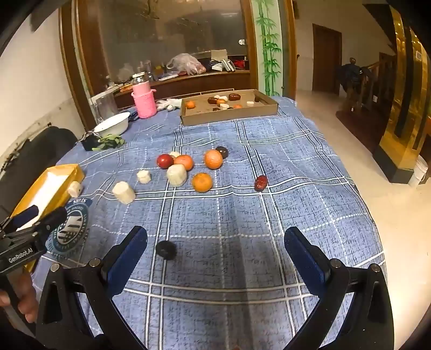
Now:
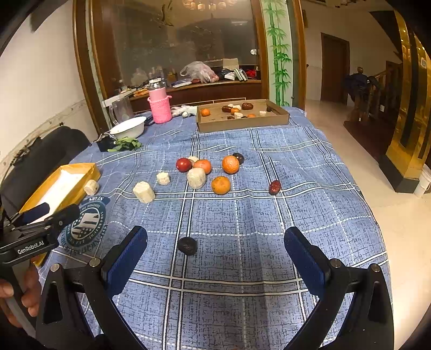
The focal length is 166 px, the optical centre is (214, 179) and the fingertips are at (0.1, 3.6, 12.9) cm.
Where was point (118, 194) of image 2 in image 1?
[99, 195]
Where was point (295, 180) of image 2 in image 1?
[284, 175]
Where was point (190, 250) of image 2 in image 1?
[169, 254]
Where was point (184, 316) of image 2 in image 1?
[164, 324]
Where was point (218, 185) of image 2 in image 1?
[198, 183]
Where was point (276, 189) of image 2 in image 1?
[262, 185]
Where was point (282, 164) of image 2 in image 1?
[269, 158]
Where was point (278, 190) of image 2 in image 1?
[264, 186]
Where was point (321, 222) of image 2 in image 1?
[312, 221]
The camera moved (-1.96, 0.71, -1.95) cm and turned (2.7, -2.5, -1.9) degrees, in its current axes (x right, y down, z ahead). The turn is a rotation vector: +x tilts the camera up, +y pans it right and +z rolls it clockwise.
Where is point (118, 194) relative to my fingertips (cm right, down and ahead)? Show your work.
In image 1: (99, 195)
Lens distortion: too large to triangulate
Depth ≈ 29.3 cm
Right of the camera ≈ -19.2 cm
Down from the camera ≈ 2.9 cm
Offset = (right, down, depth) - fingertips = (-19.2, 2.9, 29.3) - (0.1, 3.6, 12.9) = (-19.3, -0.7, 16.4) cm
Is that point where the fingertips would close? no
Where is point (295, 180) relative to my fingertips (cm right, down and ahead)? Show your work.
In image 1: (284, 175)
Lens distortion: small
Corrected for the turn = (284, 175) rotated by (-2.7, 2.5, 1.9) degrees = (293, 185)
Disparity in y = 185 - 180 = 5 px, too small to triangulate
Depth ≈ 26.5 cm
Right of the camera ≈ 14.3 cm
Down from the camera ≈ 0.2 cm
Offset = (right, down, depth) - fingertips = (14.3, 0.2, 26.5) - (0.1, 3.6, 12.9) = (14.2, -3.4, 13.6) cm
Is that point where the fingertips would close? no
